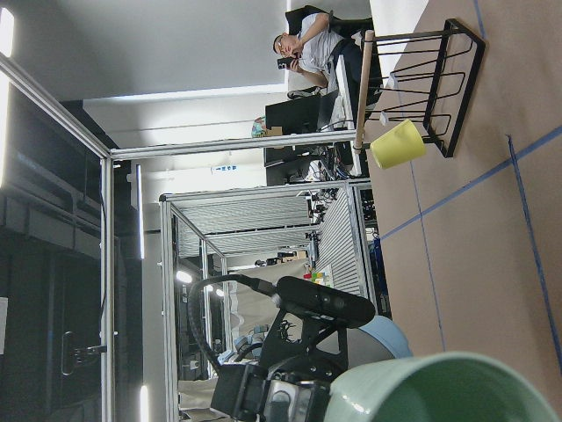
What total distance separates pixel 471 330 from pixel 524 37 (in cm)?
53.2

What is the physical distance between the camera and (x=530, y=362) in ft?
2.018

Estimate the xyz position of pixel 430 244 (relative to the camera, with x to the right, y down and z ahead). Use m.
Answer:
(0.350, 0.083, 0.956)

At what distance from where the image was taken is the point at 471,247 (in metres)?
0.766

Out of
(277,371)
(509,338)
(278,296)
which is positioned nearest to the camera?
(277,371)

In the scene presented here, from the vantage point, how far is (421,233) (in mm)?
1012

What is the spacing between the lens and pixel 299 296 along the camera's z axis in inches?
12.96

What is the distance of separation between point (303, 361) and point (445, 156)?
2.058ft

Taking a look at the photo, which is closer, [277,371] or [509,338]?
[277,371]

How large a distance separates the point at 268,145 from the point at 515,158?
946 mm

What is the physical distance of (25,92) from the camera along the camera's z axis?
994 millimetres

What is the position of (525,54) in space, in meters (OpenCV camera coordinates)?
(0.335, -0.214, 0.557)

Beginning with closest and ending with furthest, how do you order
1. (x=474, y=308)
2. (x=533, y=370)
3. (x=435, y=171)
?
(x=533, y=370) < (x=474, y=308) < (x=435, y=171)

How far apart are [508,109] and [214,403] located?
0.577 metres

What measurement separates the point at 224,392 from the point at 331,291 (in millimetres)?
115

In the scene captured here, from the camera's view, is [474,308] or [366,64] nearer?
[366,64]

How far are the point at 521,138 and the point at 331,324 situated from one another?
0.437m

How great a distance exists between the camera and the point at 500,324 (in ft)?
2.270

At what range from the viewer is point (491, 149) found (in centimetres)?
66.5

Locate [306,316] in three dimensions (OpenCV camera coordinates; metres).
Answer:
(0.021, 0.089, 0.339)

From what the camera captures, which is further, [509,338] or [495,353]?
[495,353]

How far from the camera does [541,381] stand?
593 millimetres

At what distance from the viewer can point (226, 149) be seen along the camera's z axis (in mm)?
1454
